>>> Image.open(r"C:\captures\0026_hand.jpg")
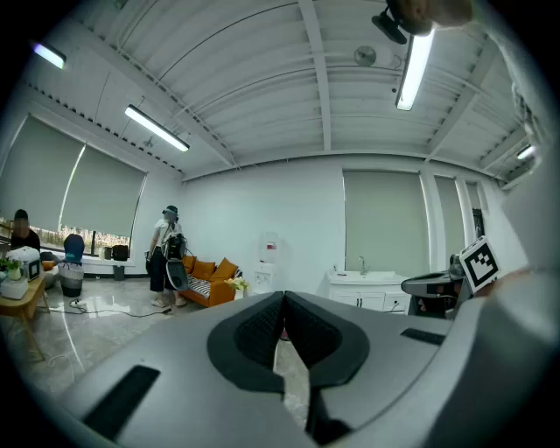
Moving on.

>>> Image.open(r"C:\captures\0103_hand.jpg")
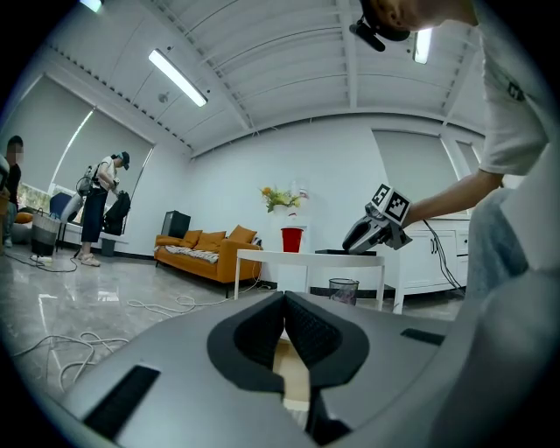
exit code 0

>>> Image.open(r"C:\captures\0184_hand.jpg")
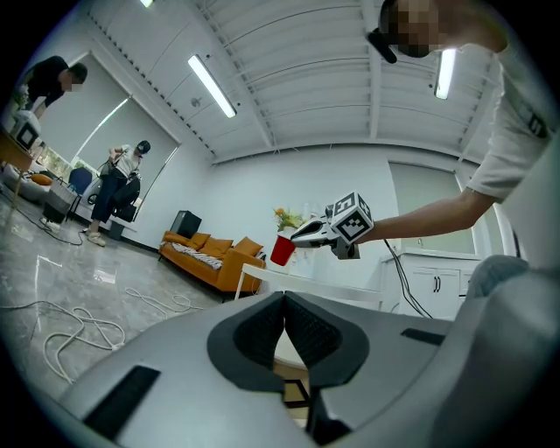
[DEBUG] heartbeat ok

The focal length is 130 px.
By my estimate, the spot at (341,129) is one hundred ninety-three centimetres from the camera.
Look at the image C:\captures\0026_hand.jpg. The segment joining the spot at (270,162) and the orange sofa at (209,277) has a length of two hundred forty-nine centimetres.
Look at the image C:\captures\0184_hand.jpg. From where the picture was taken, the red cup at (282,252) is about thirty-six centimetres away.
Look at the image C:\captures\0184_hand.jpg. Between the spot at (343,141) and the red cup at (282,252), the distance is two hundred forty-nine centimetres.
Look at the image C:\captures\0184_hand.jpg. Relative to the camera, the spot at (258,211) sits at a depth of two hundred fourteen centimetres.
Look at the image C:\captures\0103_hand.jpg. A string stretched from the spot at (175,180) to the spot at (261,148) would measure two hundred thirty-one centimetres.
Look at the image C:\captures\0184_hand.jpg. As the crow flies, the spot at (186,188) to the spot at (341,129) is three hundred sixty-three centimetres.
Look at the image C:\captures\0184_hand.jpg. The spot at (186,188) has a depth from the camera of two hundred seventy-eight centimetres.
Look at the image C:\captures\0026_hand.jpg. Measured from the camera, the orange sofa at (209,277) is two hundred thirteen centimetres away.
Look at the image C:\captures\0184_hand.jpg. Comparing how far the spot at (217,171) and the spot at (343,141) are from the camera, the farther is the spot at (217,171).
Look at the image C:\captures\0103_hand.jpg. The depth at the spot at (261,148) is two hundred twenty centimetres.
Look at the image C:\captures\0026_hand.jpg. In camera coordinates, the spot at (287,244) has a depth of two hundred eight centimetres.
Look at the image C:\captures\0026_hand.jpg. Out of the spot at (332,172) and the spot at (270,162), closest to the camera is the spot at (332,172).
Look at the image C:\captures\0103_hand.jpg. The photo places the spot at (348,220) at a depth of one hundred forty-six centimetres.
